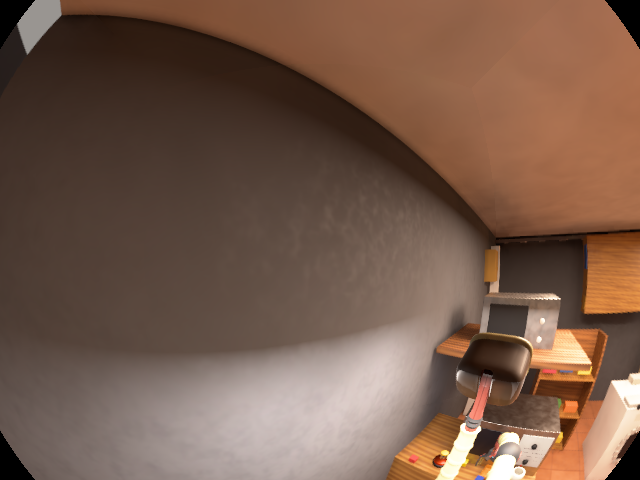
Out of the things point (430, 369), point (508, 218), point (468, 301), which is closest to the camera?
point (430, 369)

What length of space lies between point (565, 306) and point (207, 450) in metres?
4.312

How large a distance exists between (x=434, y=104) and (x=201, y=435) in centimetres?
123.6

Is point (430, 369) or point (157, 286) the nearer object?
point (157, 286)

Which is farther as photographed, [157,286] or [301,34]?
[301,34]

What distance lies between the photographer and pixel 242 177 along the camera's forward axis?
47.1 centimetres

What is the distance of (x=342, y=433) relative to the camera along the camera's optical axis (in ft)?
2.069

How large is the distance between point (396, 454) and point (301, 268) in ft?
4.868

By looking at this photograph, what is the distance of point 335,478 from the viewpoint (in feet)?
1.966

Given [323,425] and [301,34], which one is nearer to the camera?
[301,34]

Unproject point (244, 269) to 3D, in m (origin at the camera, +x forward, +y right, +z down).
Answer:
(0.467, -0.164, 0.064)

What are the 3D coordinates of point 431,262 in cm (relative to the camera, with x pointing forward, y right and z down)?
(105.7, 57.5, 11.6)

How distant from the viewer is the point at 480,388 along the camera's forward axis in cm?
30.6

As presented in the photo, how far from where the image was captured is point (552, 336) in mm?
685

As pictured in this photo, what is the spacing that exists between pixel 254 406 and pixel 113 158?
0.650m

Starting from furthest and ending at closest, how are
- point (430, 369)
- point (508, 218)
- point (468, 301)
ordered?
point (508, 218)
point (468, 301)
point (430, 369)

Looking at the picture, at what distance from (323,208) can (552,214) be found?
8.280 feet

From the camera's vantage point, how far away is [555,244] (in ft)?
6.904

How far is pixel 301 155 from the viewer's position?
575 millimetres

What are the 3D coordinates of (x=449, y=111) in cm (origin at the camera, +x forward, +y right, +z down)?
(65.4, 49.0, -48.6)

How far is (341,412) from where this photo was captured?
0.630 meters

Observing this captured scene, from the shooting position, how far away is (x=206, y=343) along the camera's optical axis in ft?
1.306

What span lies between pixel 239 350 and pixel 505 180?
1.653 meters
